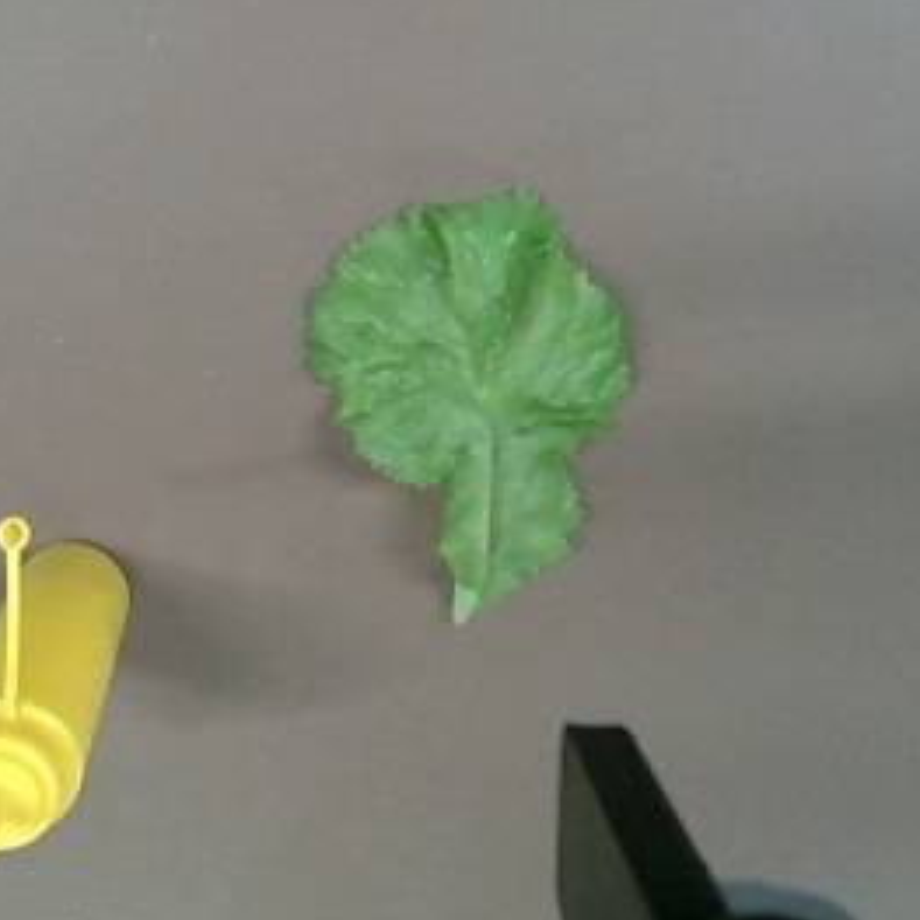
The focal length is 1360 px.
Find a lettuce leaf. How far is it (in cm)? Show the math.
Location: (473, 348)
Edge pixels: (394, 220), (573, 528)
Apparent size = √((573 − 394)² + (528 − 220)²) = 356 px
Actual size ≈ 14.0 cm
Depth = focal length × actual size / apparent size = 1360 × 14.0 / 356 = 53.5 cm
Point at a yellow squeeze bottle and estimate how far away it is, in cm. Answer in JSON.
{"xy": [15, 739], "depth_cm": 40.4}
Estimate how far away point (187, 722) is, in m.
0.56
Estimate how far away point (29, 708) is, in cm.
41.2
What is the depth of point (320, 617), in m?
0.55
